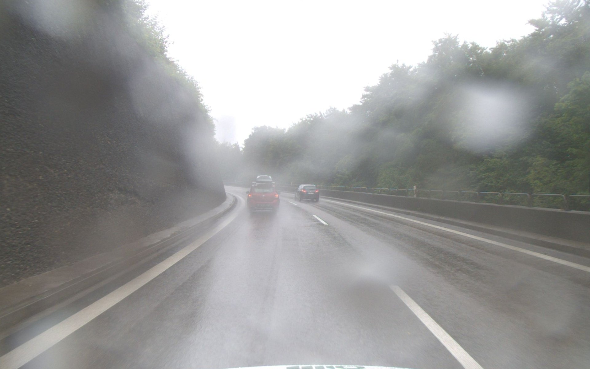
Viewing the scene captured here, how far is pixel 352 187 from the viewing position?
64813mm

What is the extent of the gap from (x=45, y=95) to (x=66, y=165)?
4.31 ft

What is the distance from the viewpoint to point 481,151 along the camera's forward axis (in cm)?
3633

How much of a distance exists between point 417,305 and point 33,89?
290 inches

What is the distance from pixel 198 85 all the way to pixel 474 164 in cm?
2044

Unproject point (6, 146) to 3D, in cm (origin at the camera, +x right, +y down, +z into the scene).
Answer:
(-435, -49, 736)

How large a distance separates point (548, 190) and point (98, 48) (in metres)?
22.5

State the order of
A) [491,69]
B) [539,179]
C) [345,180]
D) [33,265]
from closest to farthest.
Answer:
[33,265]
[539,179]
[491,69]
[345,180]

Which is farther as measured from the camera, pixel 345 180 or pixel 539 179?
pixel 345 180

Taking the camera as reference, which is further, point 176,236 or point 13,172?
point 176,236

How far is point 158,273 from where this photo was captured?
8688 millimetres

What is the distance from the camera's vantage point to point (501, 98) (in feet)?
128

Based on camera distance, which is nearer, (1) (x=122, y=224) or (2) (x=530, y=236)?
(1) (x=122, y=224)

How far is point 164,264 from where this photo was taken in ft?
31.6

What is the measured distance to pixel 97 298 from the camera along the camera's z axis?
21.5ft

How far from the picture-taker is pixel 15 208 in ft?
24.0

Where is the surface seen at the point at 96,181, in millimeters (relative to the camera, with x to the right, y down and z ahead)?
(-4299, -2, 10478)

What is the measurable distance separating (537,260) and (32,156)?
32.4 feet

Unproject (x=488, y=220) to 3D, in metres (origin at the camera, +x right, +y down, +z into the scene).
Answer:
(6.83, 1.36, 17.97)

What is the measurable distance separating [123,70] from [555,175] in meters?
23.0

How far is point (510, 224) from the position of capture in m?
16.5

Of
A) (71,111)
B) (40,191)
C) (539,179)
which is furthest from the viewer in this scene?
(539,179)

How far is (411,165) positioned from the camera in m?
56.6
